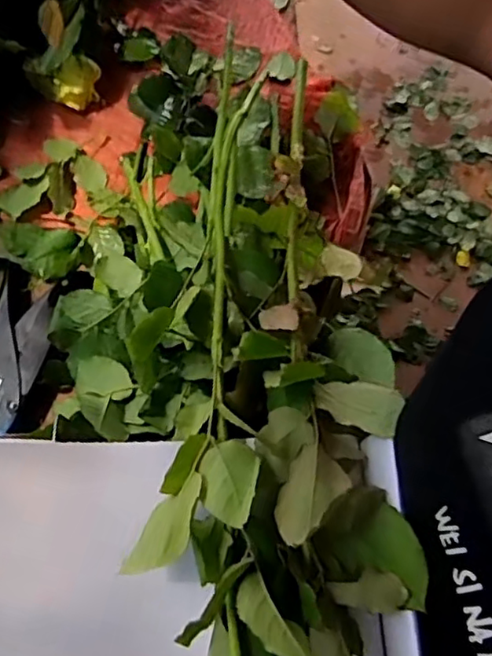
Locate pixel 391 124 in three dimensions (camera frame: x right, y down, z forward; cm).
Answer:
(37.5, -52.6, 163.5)

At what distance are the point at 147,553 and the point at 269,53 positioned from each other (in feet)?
1.611

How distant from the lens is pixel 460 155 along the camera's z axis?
1615mm

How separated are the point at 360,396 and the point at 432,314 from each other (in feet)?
3.850

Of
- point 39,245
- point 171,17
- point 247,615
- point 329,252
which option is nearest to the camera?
point 247,615

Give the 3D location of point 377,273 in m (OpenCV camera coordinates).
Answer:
(0.313, -0.129, 1.490)

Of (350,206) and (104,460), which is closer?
(104,460)

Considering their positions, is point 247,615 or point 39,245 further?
point 39,245

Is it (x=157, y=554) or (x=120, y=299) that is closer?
(x=157, y=554)

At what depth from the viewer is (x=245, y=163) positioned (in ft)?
1.629

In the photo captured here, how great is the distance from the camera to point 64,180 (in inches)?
22.30

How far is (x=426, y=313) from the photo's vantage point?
145.8 cm

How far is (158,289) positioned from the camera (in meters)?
0.425

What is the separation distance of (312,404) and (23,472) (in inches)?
5.98

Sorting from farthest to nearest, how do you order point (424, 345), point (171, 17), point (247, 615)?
point (424, 345) > point (171, 17) > point (247, 615)

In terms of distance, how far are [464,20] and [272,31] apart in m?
0.283

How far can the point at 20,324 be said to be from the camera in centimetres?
50.0

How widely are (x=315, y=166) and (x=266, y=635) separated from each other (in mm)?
418

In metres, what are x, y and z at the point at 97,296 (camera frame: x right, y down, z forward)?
(-0.102, -0.022, 0.429)

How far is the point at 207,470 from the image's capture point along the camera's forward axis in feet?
1.013

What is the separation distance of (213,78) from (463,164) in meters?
1.190

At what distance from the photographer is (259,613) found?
0.274 m

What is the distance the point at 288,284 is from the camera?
1.257 ft
